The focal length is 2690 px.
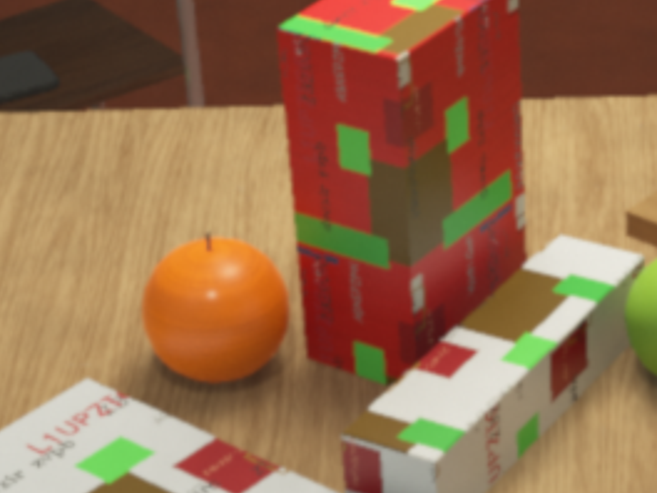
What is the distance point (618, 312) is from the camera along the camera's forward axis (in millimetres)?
1239

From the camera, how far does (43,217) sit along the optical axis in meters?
1.41

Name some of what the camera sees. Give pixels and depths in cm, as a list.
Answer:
- box (491,387): 116.2 cm

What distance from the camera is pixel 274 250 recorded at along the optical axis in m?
1.36

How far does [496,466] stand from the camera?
1.17m

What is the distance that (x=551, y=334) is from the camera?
47.05 inches
